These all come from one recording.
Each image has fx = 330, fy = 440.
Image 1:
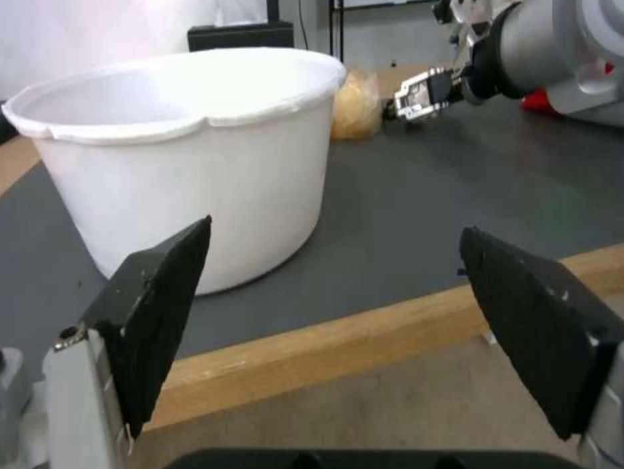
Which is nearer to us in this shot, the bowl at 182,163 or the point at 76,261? bowl at 182,163
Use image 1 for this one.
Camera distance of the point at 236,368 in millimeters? 184
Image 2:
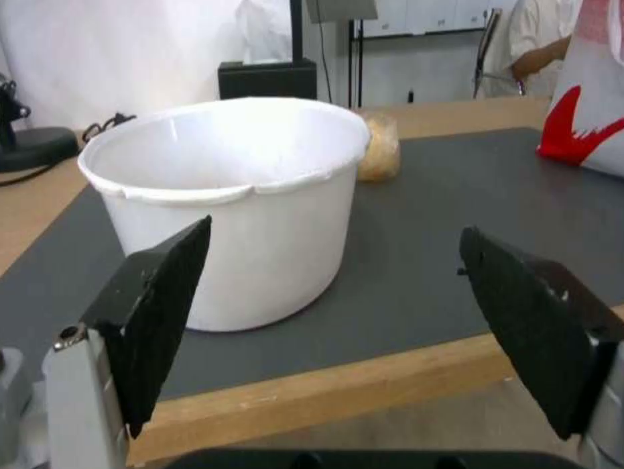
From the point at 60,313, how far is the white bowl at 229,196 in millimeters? 184
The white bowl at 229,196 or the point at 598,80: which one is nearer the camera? white bowl at 229,196
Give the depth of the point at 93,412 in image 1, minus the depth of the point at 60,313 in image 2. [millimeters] -194
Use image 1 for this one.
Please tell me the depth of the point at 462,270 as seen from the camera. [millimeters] 225
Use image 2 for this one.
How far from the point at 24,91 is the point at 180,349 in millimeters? 748
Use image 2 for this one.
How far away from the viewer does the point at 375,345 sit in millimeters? 230
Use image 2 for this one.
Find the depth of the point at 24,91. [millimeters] 678
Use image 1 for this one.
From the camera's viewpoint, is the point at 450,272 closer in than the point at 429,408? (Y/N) Y
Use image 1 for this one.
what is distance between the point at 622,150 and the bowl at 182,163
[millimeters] 465
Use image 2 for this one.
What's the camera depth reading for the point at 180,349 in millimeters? 228
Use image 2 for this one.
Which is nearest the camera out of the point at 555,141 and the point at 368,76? point at 555,141
